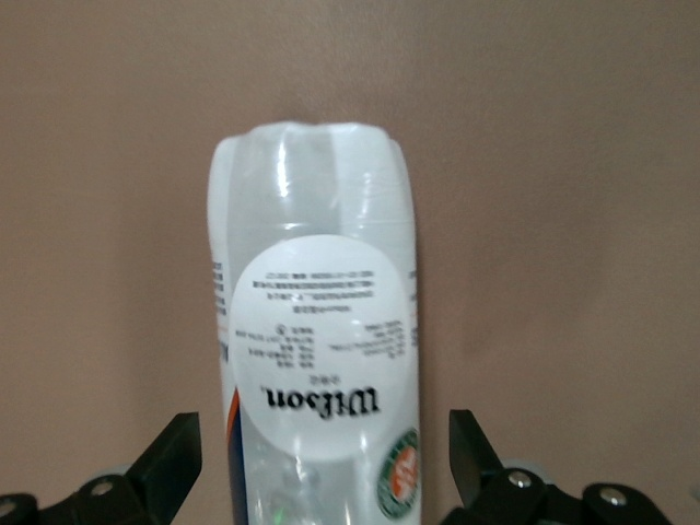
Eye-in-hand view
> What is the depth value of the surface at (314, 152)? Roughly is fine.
about 0.14 m
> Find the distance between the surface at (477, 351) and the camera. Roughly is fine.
about 0.20 m
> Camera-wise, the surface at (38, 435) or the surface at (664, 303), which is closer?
the surface at (664, 303)
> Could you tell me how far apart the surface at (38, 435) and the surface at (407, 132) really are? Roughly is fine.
about 0.25 m
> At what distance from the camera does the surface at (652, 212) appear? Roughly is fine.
about 0.19 m
